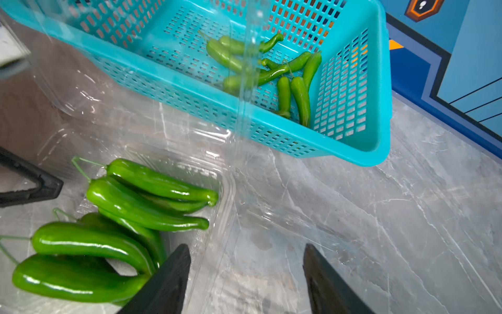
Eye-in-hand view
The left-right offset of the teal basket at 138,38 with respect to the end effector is 16 cm left.
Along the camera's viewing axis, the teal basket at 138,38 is 26 cm out.
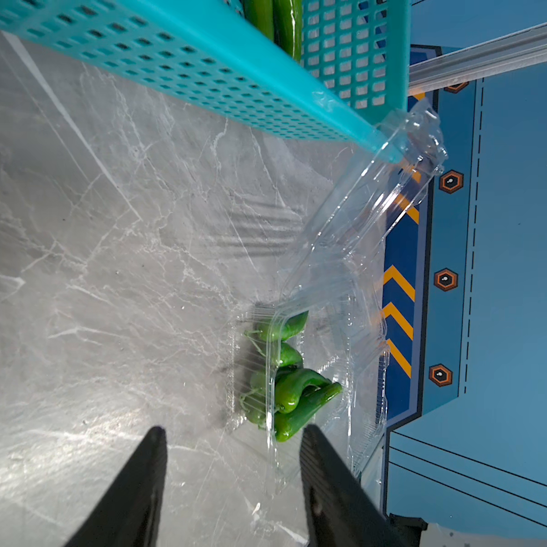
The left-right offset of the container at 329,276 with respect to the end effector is 13 cm right.
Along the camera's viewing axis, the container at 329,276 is 42 cm out.
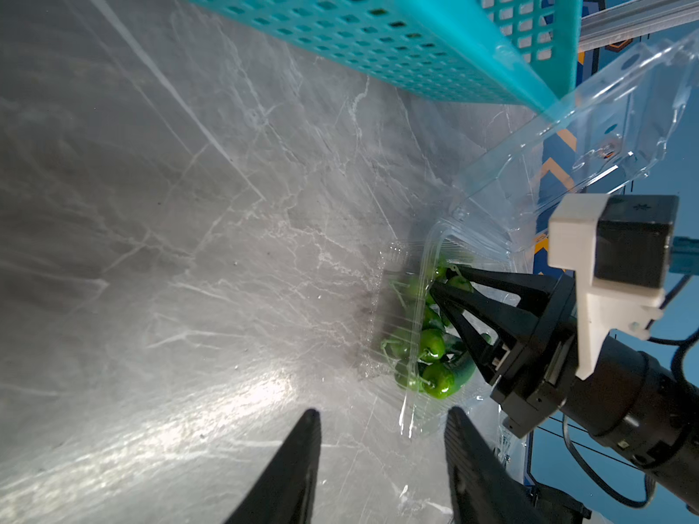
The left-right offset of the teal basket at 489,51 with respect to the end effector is 4 cm right.
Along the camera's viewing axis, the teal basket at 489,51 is 13 cm out.
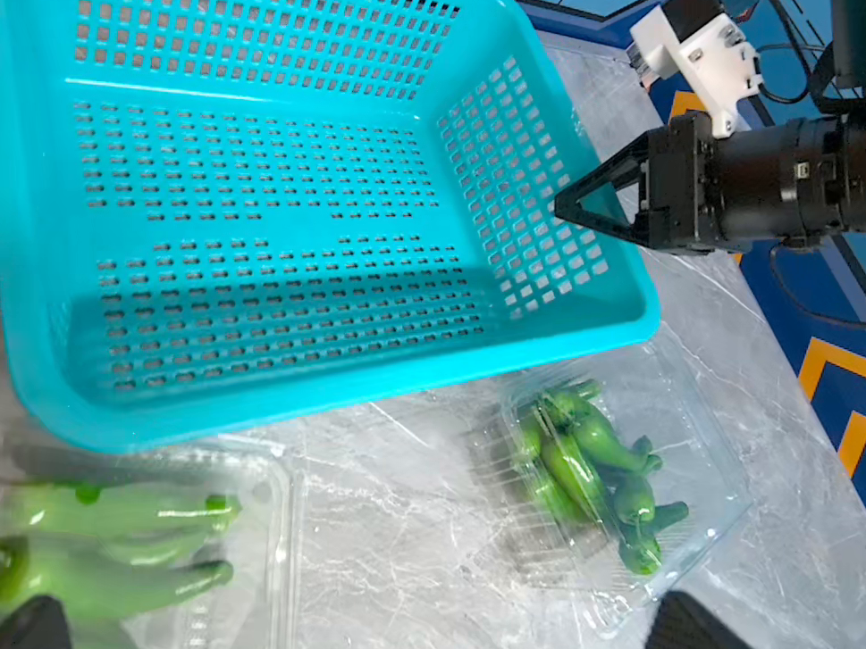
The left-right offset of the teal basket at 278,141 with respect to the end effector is 6 cm left.
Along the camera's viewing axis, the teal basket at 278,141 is 41 cm out.
